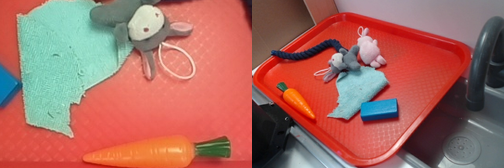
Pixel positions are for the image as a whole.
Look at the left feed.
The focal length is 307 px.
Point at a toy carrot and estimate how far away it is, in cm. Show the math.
Location: (151, 151)
Edge pixels: (92, 153), (231, 153)
Apparent span = 231 - 92 = 139 px
True span ~ 12.0 cm
Depth = focal length * true span / apparent span = 307 * 12.0 / 139 = 26.5 cm
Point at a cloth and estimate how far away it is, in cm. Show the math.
Location: (59, 61)
Edge pixels: (17, 32), (94, 85)
Apparent span = sqrt((94 - 17)**2 + (85 - 32)**2) = 93 px
True span ~ 8.4 cm
Depth = focal length * true span / apparent span = 307 * 8.4 / 93 = 27.7 cm
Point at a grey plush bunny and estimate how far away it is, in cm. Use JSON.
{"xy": [137, 18], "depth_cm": 25.3}
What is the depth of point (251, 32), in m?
0.29
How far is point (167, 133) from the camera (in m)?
0.28
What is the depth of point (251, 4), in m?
0.28
